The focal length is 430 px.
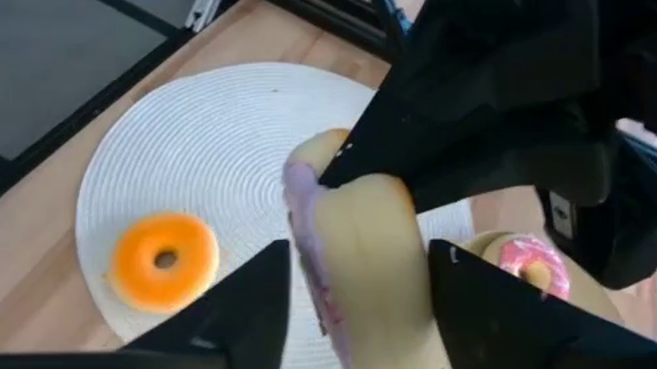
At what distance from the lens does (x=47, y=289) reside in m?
0.327

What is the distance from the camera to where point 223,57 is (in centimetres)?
50.3

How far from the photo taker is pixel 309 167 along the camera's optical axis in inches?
4.80

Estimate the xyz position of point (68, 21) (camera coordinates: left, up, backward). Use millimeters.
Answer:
(296, 185, -490)

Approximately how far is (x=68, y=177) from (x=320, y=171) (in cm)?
34.6

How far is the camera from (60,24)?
486mm

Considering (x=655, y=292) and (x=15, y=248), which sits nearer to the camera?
(x=15, y=248)

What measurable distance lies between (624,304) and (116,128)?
1.761 feet

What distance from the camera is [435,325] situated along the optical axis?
0.348ft

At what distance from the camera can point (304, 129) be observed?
0.468 m

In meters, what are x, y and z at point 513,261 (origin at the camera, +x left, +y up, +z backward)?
(-0.167, -0.070, -0.389)

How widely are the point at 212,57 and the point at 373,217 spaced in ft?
1.468

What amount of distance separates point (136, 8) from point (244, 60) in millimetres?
148

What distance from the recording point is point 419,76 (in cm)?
12.4

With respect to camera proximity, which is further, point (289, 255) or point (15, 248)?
point (15, 248)

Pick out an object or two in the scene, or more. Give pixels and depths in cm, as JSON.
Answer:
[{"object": "large pink-frosted donut", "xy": [357, 272], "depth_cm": 10.3}, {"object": "small pink donut", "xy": [527, 261], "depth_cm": 39.3}]

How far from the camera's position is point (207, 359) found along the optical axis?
0.174 feet

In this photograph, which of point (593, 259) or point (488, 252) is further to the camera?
point (488, 252)
